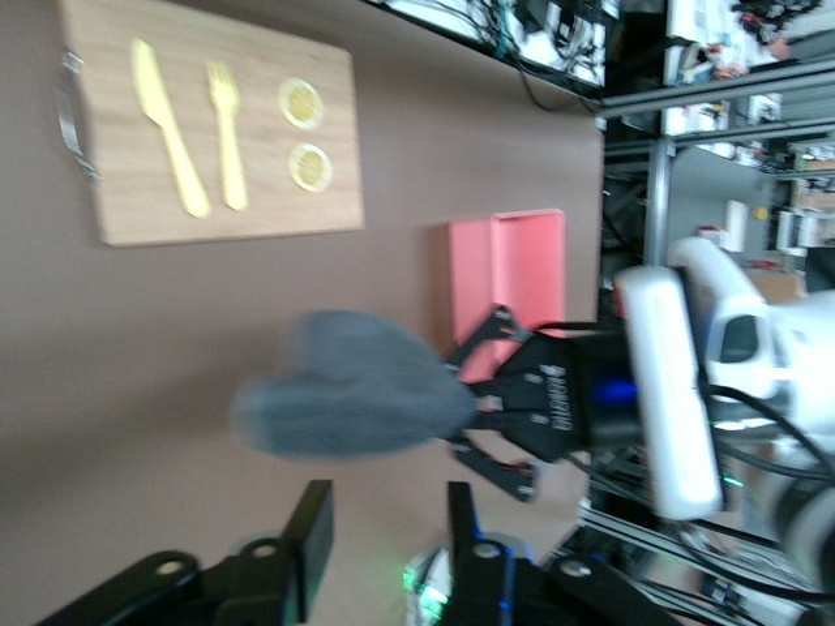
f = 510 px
- the cloth at (352,402) separation from fingertips: 144 millimetres
